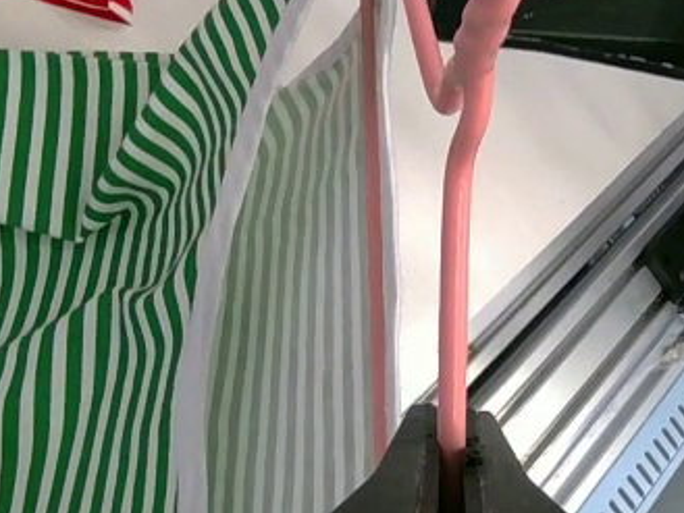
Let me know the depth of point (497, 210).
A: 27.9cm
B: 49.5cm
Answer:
B: 49.5cm
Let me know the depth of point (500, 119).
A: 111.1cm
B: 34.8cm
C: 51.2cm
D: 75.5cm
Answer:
C: 51.2cm
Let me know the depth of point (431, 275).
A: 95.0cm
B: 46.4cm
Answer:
B: 46.4cm
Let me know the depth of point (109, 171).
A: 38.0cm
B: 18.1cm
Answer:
A: 38.0cm
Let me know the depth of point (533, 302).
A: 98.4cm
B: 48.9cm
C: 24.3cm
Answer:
B: 48.9cm
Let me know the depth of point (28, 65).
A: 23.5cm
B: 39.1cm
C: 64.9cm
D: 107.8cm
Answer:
B: 39.1cm
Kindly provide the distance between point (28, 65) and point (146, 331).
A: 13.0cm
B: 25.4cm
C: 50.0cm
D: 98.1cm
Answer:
A: 13.0cm
